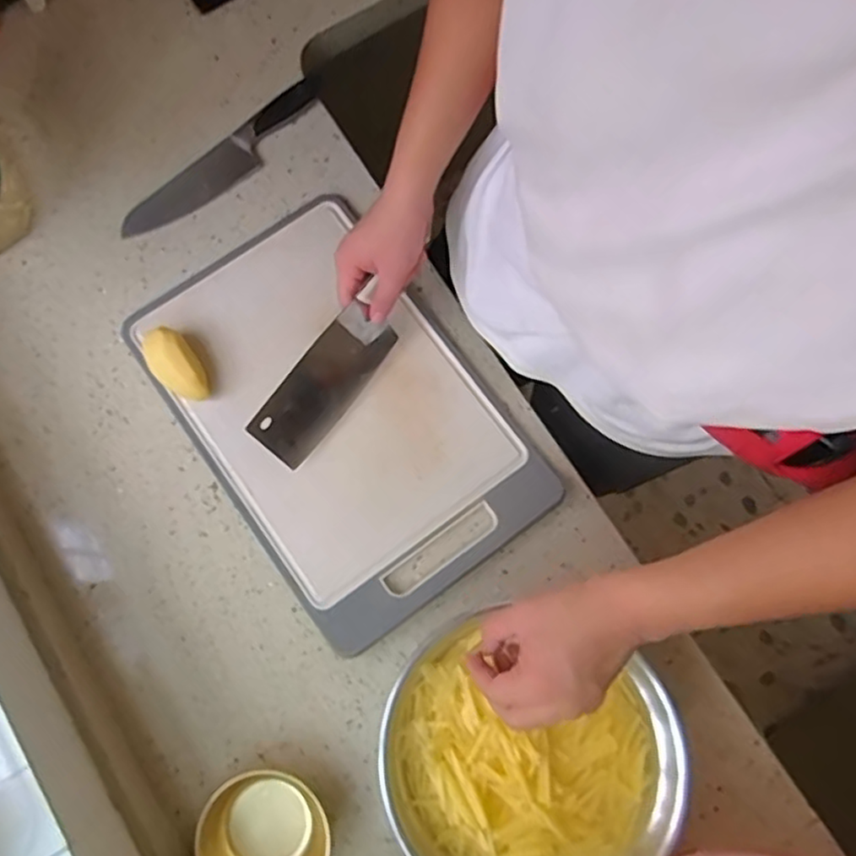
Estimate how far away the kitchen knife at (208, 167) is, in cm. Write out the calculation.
Opposite edges: (123, 238), (319, 85)
Actual span parallel to the image plane ≈ 28.2 cm
Span in the image = √((319 - 123)² + (238 - 85)²) = 249 px
Focal length ≈ 660 px
Depth = focal length · actual span / span in the image = 660 · 28.2 / 249 = 74.7 cm
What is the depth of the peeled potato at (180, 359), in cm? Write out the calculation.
Opposite edges: (151, 329), (201, 400)
Actual span parallel to the image plane ≈ 9.0 cm
Span in the image = √((201 - 151)² + (400 - 329)²) = 87 px
Depth = focal length · actual span / span in the image = 660 · 9.0 / 87 = 68.3 cm
